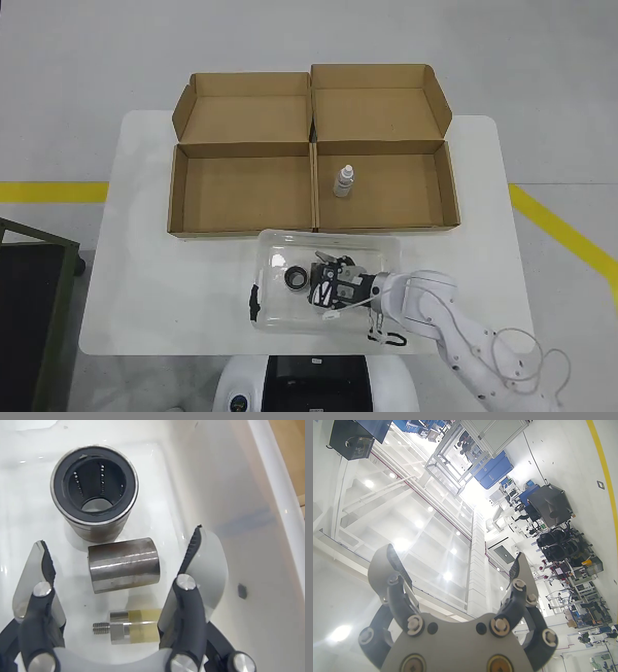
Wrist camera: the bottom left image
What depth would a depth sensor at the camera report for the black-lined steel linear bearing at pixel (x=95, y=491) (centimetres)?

15.0cm.

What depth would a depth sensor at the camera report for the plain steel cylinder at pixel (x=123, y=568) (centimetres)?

13.2cm.

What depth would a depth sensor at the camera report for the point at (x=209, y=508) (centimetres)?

17.0cm.

